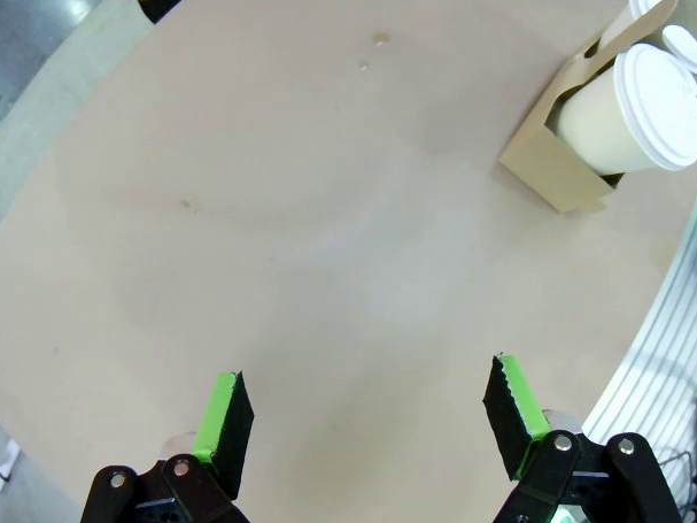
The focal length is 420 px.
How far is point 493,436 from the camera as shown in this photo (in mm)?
341

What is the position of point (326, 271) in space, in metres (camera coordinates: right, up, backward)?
(-0.018, -0.009, -0.353)

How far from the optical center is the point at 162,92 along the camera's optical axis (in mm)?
359

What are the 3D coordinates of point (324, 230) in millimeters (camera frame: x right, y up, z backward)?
(-21, 27, -356)

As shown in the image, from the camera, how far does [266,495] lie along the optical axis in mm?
331

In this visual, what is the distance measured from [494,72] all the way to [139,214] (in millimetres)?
373

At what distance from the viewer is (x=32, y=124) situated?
48.08 inches

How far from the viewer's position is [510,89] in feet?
1.248

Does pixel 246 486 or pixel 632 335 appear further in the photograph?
pixel 632 335

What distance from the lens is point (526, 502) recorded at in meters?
0.070

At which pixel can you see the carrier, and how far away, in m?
(563, 175), 0.313 m

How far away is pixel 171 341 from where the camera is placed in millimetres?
339

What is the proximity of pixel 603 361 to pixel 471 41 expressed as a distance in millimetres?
356

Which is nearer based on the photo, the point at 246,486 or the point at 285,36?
the point at 246,486

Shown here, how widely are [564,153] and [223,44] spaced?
13.05 inches

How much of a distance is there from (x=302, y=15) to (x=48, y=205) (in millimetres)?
322

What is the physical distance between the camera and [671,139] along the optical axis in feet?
0.647
